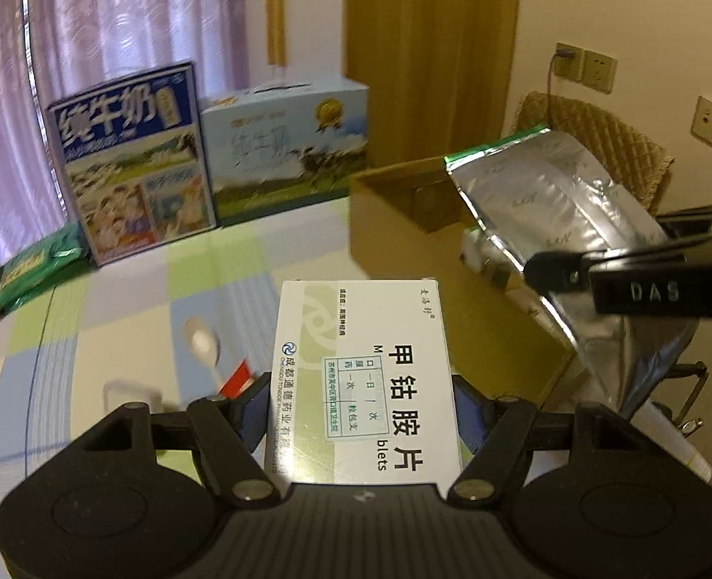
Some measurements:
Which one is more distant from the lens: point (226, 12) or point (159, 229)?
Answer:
point (226, 12)
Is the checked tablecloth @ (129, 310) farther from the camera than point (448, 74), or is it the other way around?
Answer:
point (448, 74)
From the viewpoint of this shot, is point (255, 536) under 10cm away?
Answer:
yes
